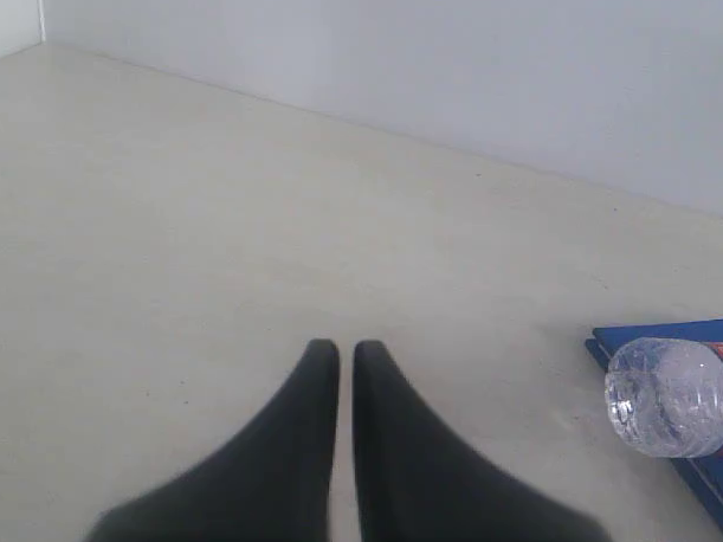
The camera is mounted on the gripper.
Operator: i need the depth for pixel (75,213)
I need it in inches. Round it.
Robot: Approx. 18in.
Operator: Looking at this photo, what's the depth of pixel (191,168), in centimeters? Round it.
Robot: Approx. 54cm.
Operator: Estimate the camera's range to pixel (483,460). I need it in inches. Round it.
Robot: Approx. 3in.
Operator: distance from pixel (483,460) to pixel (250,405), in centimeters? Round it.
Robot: Approx. 28cm.
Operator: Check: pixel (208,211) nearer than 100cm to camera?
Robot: Yes.
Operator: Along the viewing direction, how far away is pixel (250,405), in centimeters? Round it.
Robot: Approx. 34cm.
